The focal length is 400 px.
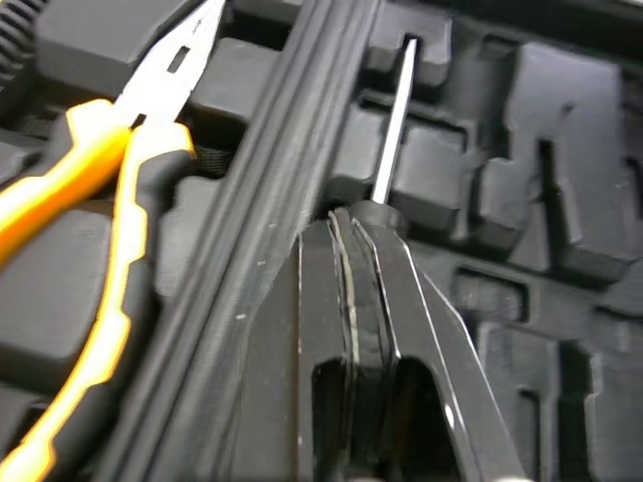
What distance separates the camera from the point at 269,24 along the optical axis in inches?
5.71

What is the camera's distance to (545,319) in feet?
0.367

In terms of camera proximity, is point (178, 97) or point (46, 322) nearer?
point (46, 322)

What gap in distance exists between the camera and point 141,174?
105mm

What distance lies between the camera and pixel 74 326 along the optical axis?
9.0 cm

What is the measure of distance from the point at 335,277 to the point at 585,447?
0.077 meters

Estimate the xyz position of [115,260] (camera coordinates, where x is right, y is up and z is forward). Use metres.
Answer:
(-0.050, -0.005, 0.096)

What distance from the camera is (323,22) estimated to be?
0.141 m

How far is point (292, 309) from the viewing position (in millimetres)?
64

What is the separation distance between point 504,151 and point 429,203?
0.038 meters

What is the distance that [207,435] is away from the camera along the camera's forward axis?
0.251 ft

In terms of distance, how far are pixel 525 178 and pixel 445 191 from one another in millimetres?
29

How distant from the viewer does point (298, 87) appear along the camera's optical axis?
127mm

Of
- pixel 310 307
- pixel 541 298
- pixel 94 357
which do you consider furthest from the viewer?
pixel 541 298

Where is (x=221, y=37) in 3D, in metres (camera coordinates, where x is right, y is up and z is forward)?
(-0.036, 0.072, 0.140)

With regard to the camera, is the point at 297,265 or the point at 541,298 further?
the point at 541,298

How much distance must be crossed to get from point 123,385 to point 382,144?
0.312ft

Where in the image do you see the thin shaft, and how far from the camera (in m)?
(391, 130), 0.126 m
